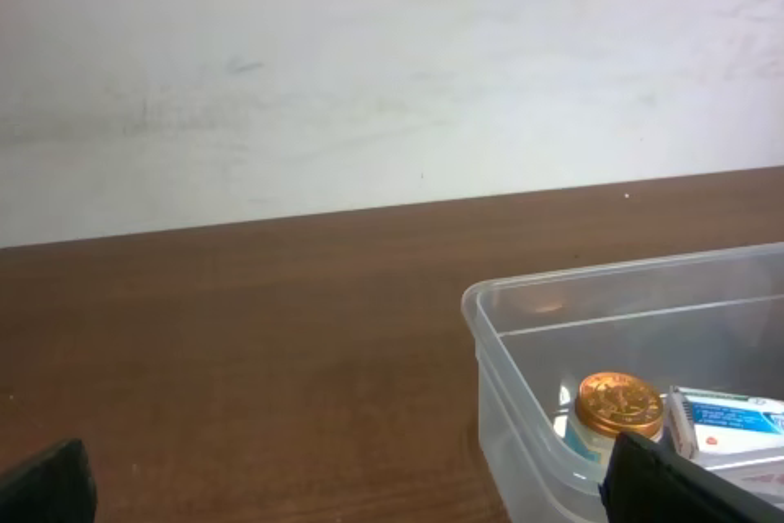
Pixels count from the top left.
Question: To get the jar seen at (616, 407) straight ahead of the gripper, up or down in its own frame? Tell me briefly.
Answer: It's down.

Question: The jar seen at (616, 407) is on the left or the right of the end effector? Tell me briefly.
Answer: Pretty sure it's right.

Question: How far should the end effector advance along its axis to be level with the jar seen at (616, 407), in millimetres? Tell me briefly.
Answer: 133 mm forward.

